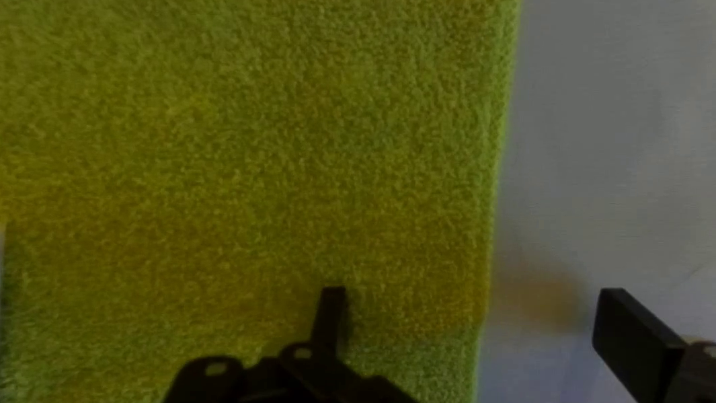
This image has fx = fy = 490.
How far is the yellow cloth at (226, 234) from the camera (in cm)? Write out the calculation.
Physical size ≈ 14.8 cm
Edge pixels: (7, 234), (491, 234)
Size in pixels = 491 − 7 = 484 px
Distance from the camera = focal length × physical size / size in pixels = 490 × 14.8 / 484 = 15.0 cm
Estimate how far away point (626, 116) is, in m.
0.149
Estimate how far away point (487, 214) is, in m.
0.154
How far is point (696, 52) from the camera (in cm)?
14.5
